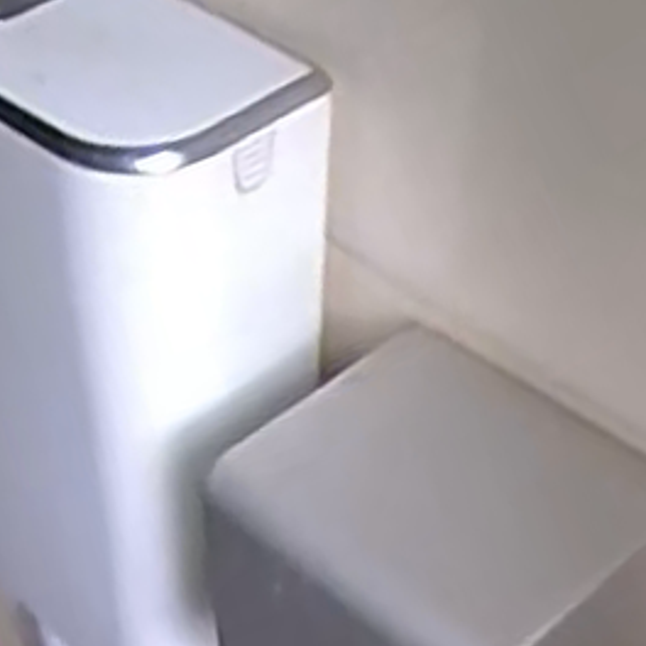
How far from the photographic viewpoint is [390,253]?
731 millimetres

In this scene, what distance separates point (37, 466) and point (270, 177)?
0.260 m

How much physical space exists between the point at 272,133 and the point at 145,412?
0.158 m

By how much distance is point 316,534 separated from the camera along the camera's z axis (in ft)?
1.994

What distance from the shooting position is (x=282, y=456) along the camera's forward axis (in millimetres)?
631

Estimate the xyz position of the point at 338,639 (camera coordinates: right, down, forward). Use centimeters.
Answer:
(0.6, 12.1, 62.3)

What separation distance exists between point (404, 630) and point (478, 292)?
22.0 centimetres

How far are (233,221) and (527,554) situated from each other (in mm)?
175

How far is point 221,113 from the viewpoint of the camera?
2.018ft

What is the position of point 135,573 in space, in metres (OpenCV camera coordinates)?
(-0.093, 0.125, 0.805)

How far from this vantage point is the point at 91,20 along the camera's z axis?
698mm

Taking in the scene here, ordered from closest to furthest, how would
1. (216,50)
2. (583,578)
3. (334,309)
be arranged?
(583,578) → (216,50) → (334,309)

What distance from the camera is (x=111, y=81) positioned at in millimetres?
649

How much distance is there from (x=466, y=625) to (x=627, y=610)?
0.069 m

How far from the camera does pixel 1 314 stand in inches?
30.33

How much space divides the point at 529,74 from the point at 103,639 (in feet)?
1.228

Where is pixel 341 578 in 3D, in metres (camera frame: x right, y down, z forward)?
(0.007, 0.095, 0.602)

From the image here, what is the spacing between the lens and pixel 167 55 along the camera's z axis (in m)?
0.657

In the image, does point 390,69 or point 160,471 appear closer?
point 390,69

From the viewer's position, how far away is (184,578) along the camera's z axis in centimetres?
79.9

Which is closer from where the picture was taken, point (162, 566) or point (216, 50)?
point (216, 50)

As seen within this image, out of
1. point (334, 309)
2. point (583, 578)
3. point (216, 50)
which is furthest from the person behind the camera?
point (334, 309)

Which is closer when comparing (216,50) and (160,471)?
(216,50)
